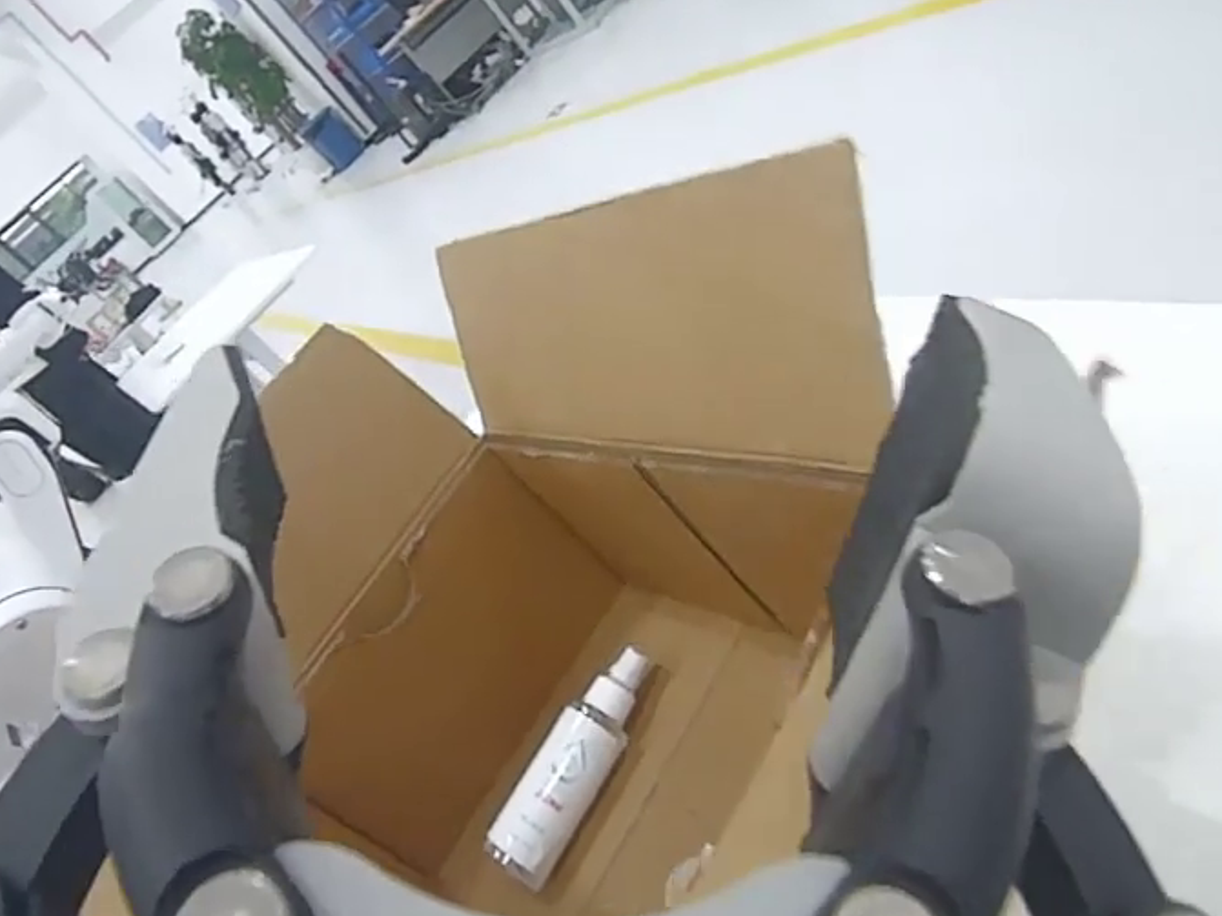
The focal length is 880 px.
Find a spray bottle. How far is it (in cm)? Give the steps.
Pixel: (570, 771)
Opposite edges: (508, 870), (642, 653)
Span in pixels = sqrt((642 - 508)**2 + (870 - 653)**2) = 255 px
Real span ~ 13.5 cm
Distance from the camera = focal length * real span / span in pixels = 880 * 13.5 / 255 = 46.6 cm
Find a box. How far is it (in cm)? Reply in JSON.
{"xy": [647, 301], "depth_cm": 36.9}
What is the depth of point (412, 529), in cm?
49.8
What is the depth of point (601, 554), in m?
0.564
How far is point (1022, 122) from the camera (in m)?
1.752
